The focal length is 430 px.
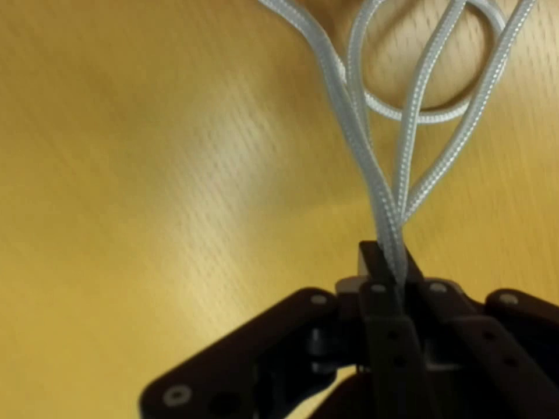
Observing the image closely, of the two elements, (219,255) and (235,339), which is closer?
(235,339)

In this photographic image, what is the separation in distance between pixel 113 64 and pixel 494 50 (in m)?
0.185

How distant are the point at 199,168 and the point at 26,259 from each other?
0.132 metres

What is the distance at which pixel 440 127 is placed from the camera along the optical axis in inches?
8.64

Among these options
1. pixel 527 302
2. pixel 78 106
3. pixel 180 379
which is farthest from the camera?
pixel 78 106

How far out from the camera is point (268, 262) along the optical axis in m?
0.270

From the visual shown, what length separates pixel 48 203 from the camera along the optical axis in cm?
25.9

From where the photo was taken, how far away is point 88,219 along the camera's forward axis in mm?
263

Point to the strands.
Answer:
[352, 128]

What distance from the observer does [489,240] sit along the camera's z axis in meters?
0.251

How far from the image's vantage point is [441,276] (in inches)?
10.46

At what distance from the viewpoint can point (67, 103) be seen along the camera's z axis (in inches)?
9.07

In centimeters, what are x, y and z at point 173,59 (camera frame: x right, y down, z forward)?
(-5.2, -7.4, 21.5)

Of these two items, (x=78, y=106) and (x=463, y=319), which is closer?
(x=463, y=319)

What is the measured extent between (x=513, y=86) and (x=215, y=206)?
0.173m

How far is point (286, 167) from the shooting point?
0.239 m

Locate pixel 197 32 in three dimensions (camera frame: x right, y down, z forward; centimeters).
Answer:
(-3.9, -8.5, 20.9)

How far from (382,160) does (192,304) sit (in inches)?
6.18
